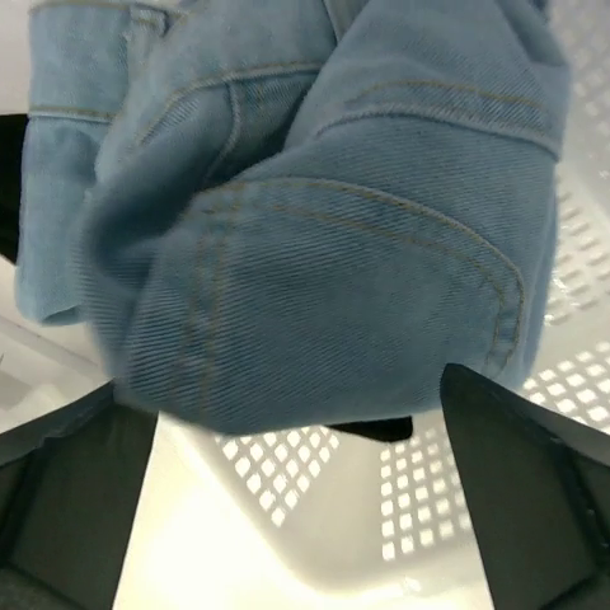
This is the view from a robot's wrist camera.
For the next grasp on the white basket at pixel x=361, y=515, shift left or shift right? Right.
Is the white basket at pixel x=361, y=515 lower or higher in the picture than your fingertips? Lower.
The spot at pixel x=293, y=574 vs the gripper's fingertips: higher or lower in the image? Lower.
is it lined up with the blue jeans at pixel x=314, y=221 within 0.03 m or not No.
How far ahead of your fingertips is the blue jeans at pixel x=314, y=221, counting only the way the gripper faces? 0.5 cm.
